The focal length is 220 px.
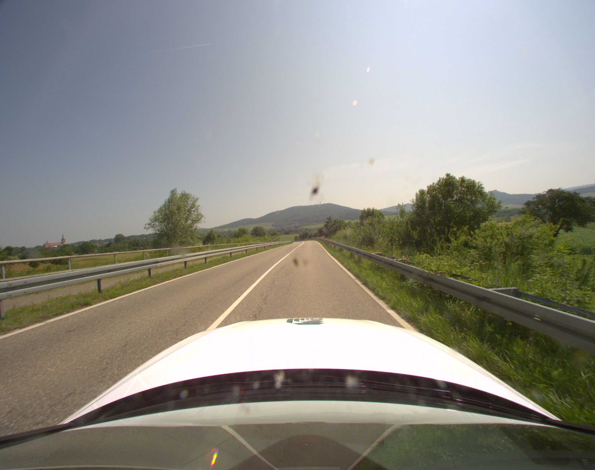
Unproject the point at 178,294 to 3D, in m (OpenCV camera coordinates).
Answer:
(-3.12, 1.51, 5.62)

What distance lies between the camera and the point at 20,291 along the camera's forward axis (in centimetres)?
428

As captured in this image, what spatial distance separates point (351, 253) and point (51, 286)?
11051 mm

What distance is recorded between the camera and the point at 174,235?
25.5 m

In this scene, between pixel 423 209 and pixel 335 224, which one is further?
pixel 335 224

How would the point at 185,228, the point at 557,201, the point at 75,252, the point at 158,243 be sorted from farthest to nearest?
the point at 557,201
the point at 185,228
the point at 158,243
the point at 75,252

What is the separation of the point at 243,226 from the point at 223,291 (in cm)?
4134

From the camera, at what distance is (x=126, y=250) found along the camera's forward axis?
11768mm

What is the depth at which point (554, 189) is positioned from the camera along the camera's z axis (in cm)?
5552

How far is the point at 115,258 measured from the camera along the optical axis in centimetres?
1117

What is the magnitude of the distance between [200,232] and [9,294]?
82.4 feet

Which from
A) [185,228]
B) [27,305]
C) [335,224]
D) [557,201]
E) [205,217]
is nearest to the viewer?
[27,305]

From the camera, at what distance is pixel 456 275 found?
147 inches

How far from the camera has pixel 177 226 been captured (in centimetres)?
2505

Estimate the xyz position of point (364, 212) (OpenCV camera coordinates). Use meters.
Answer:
(8.03, -2.66, 28.39)

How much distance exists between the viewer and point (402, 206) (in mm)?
14905

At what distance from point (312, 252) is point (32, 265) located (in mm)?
14943

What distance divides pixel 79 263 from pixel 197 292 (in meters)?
9.16

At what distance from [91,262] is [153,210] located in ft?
57.9

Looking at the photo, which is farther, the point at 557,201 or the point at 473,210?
the point at 557,201

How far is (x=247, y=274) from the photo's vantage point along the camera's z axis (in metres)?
8.37

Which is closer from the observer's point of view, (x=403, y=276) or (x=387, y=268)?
(x=403, y=276)

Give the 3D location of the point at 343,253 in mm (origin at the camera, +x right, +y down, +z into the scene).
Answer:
(2503, 1139, 13337)
